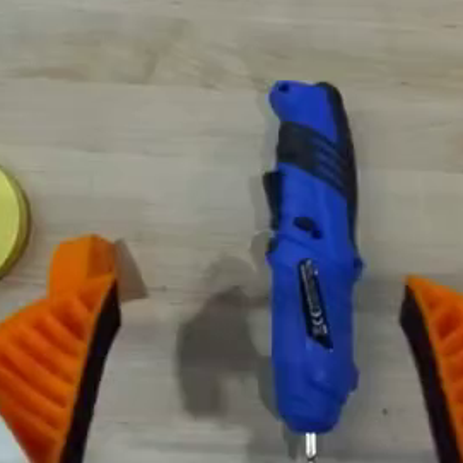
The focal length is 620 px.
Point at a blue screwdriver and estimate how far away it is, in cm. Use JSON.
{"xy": [311, 185], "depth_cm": 35.9}
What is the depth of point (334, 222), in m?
0.35
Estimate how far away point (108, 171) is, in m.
0.40
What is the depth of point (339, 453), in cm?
38.0
